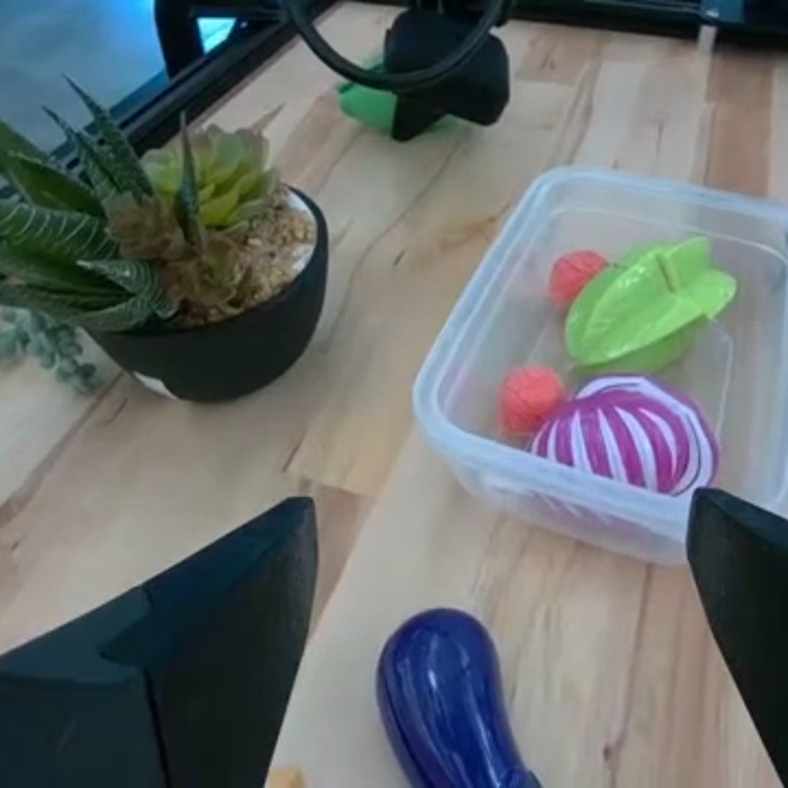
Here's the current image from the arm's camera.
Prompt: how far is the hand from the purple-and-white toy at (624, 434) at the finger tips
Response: Approx. 12.7 centimetres

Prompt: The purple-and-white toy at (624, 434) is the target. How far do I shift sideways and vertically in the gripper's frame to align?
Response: Right 5.0 centimetres / down 3.1 centimetres

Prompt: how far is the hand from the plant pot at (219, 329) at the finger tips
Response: Approx. 16.6 centimetres

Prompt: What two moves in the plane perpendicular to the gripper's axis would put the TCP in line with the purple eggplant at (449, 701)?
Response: Left 0.6 centimetres / down 8.2 centimetres

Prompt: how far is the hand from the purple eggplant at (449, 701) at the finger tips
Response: Approx. 9.6 centimetres

